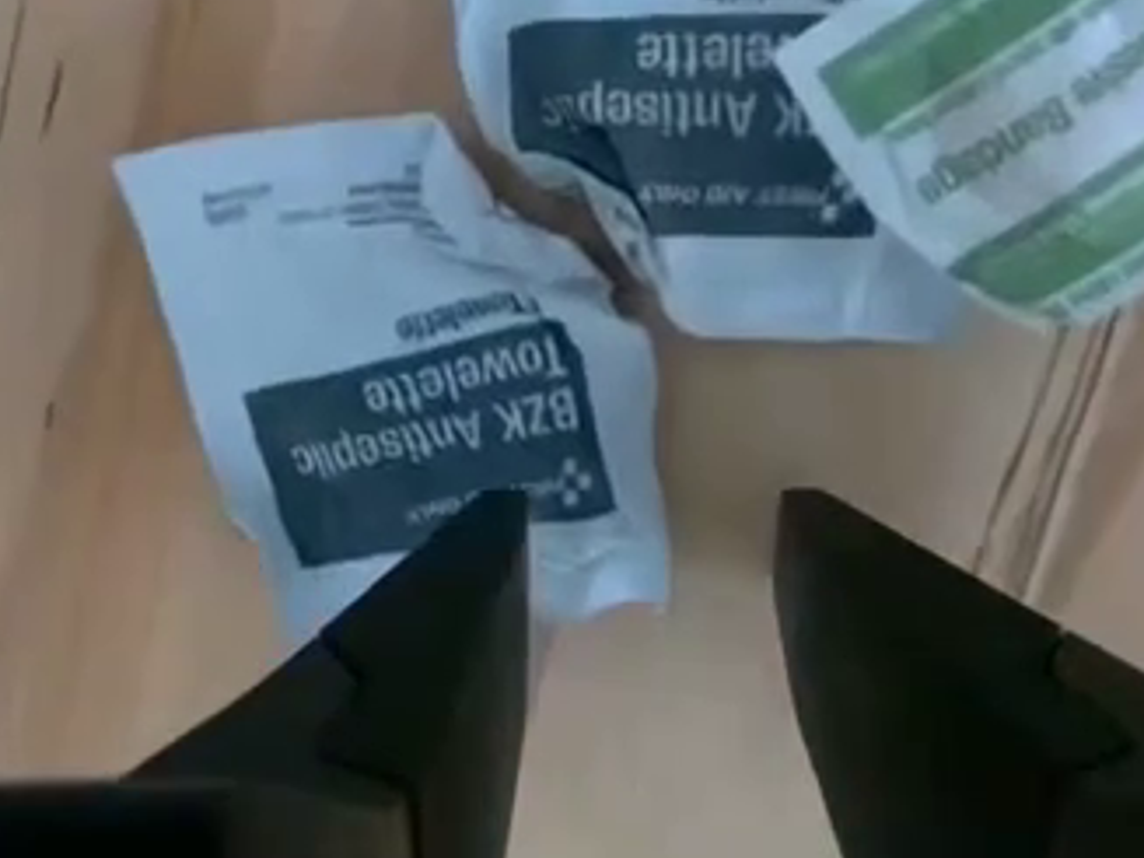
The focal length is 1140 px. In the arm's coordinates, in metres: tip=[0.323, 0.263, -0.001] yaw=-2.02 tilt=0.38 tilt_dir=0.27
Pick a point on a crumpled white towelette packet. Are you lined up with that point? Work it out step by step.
Crumpled white towelette packet: at (411, 407)
Spot straight below the gripper: (665, 529)
Offset right in the picture: about -0.024 m
Offset up in the picture: about 0.012 m
Picture right, in the arm's axes = (cos(yaw), sin(yaw)) = (cos(-2.02), sin(-2.02)) = (-0.434, -0.901)
Picture up, in the arm's axes = (-sin(yaw), cos(yaw)) = (0.901, -0.434)
Move = offset right * picture right + offset up * picture up = -0.024 * (-0.434, -0.901) + 0.012 * (0.901, -0.434) = (0.021, 0.016) m
Target = tip + move = (0.323, 0.263) + (0.021, 0.016) = (0.344, 0.279) m
Length of the move = sqrt(0.021^2 + 0.016^2) = 0.026 m
Lined up (within 0.02 m)? 0.026 >= 0.02, so no
